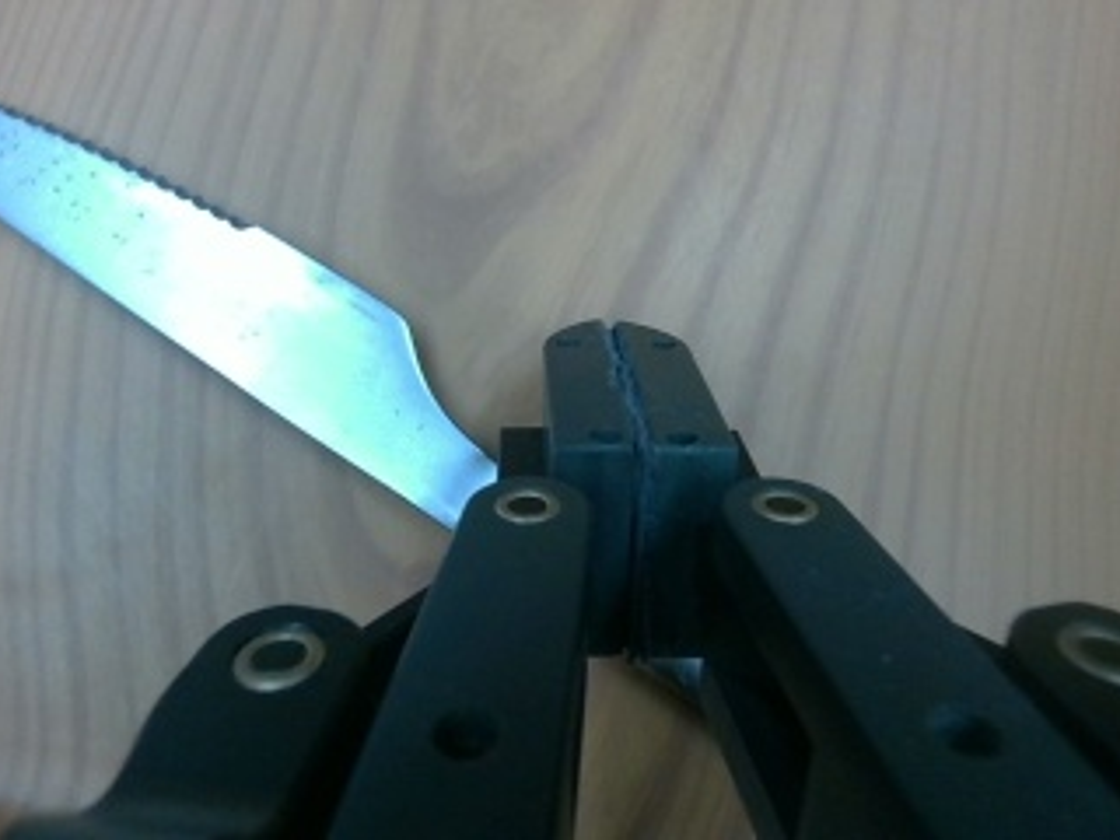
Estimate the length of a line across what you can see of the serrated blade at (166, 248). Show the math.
Physical size ≈ 1.8 cm
Edge pixels: (127, 306), (197, 205)
Size in the image = sqrt((197 - 127)^2 + (306 - 205)^2) = 123 px
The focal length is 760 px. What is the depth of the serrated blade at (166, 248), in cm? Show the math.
Depth = focal length * physical size / size in the image = 760 * 1.8 / 123 = 11.1 cm
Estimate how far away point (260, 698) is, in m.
0.055
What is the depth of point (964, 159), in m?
0.121
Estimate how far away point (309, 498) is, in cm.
11.1
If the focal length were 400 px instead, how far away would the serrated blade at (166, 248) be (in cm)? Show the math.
Depth = focal length * physical size / size in the image = 400 * 1.8 / 123 = 5.9 cm
